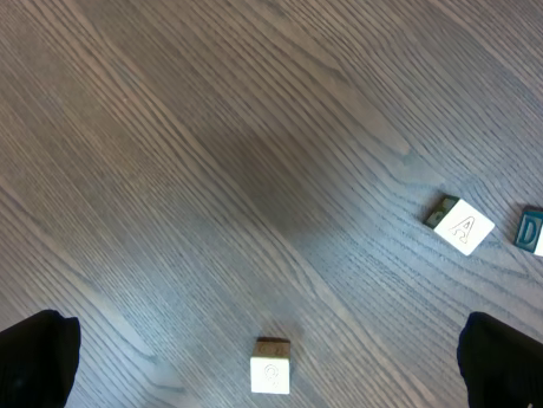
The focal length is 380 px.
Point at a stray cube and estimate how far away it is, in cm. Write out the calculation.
Pixel: (269, 361)
Edges: (250, 366), (288, 366)
Apparent size = 288 - 250 = 38 px
True size ≈ 3.0 cm
Distance = focal length × true size / apparent size = 380 × 3.0 / 38 = 30.0 cm
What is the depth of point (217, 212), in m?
0.325
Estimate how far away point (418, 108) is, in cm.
29.4
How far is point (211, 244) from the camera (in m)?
0.329
